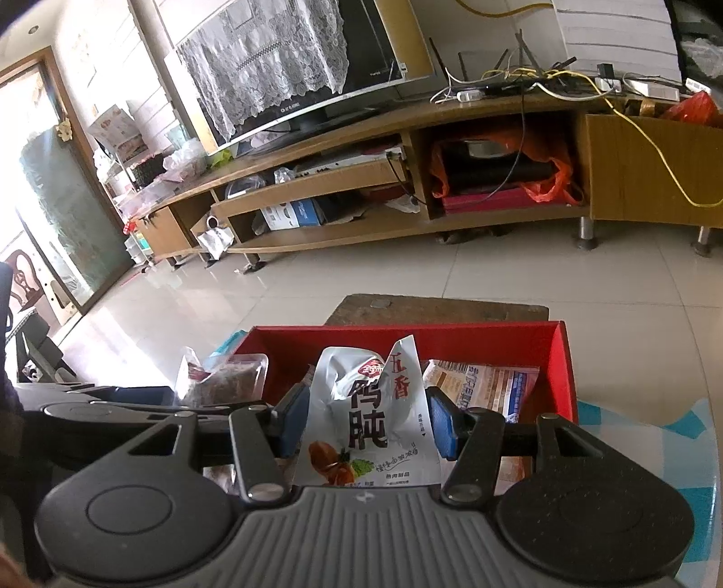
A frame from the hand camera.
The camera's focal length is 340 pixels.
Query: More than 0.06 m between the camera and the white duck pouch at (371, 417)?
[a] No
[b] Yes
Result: b
